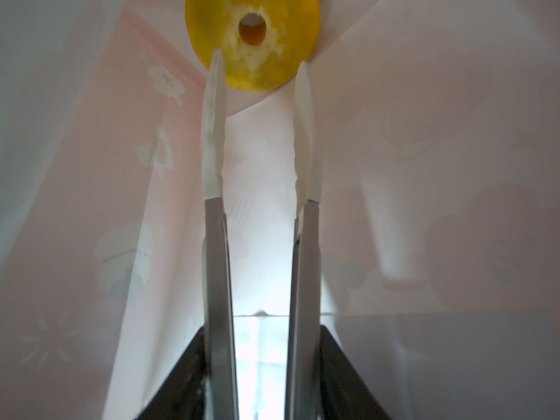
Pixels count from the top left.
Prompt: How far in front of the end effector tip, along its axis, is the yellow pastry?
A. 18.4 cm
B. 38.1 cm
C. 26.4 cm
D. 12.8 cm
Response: D

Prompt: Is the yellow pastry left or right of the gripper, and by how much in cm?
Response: Right 0.4 cm.

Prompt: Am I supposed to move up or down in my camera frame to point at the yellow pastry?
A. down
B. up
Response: B

